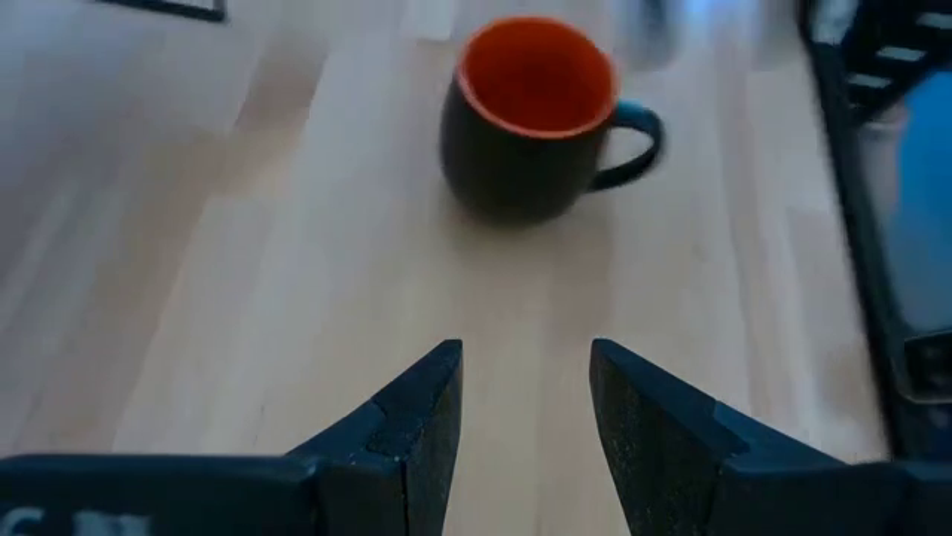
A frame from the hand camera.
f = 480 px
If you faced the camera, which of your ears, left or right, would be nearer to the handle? left
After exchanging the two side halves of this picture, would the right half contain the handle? no
